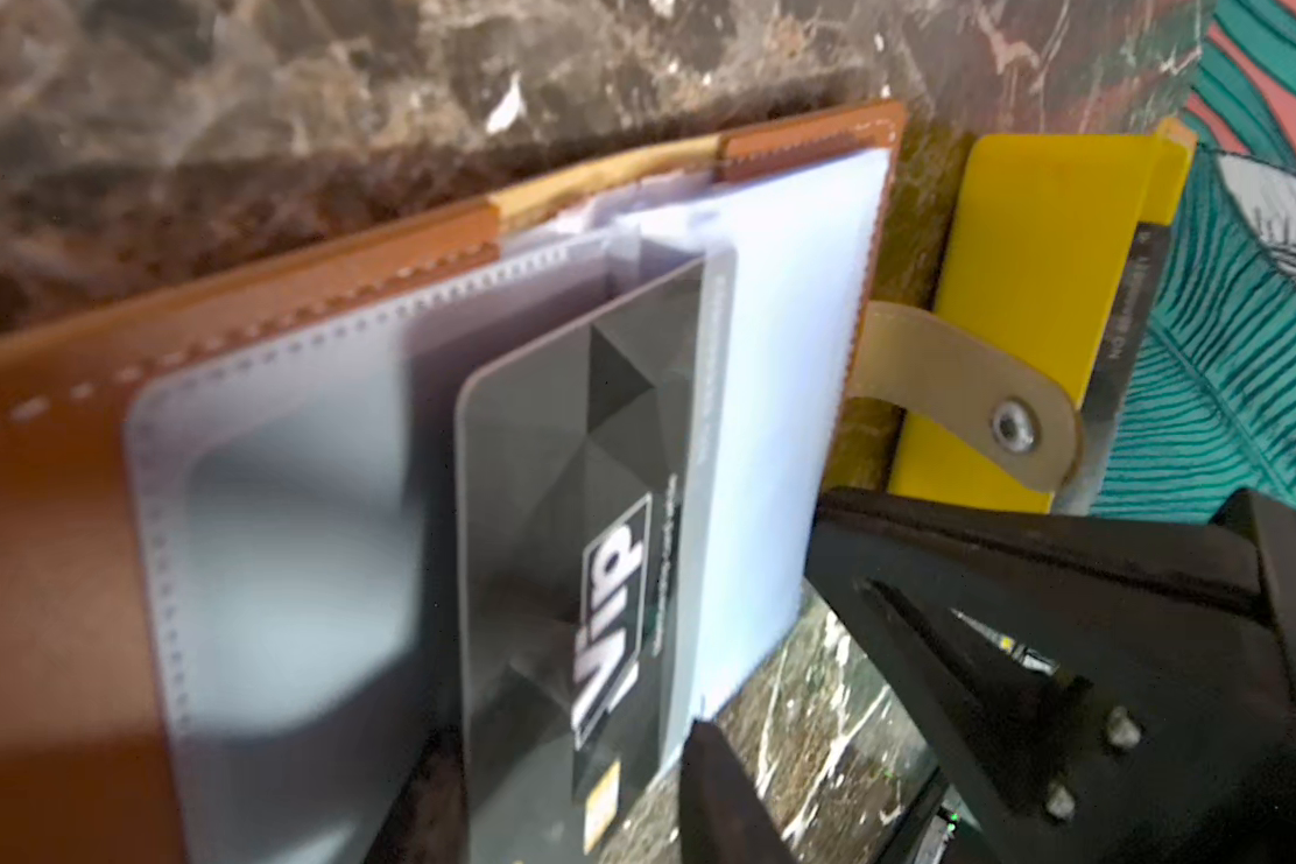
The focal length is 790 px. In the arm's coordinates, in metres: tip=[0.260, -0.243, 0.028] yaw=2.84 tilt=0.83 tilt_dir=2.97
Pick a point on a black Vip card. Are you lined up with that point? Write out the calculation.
Black Vip card: pixel (577, 412)
Going straight down, the gripper lands at: (535, 750)
Error right in the picture ~ 0.007 m
Error up in the picture ~ 0.040 m
Picture right, in the arm's axes = (cos(yaw), sin(yaw)) = (cos(2.84), sin(2.84)) = (-0.955, 0.297)
Picture up, in the arm's axes = (-sin(yaw), cos(yaw)) = (-0.297, -0.955)
Move = error right * picture right + error up * picture up = 0.007 * (-0.955, 0.297) + 0.040 * (-0.297, -0.955) = (-0.019, -0.036) m
Goal = tip + move = (0.260, -0.243) + (-0.019, -0.036) = (0.241, -0.279) m
Length of the move = sqrt((-0.019)**2 + (-0.036)**2) = 0.041 m
Lined up (within 0.02 m)? 0.041 >= 0.02, so no
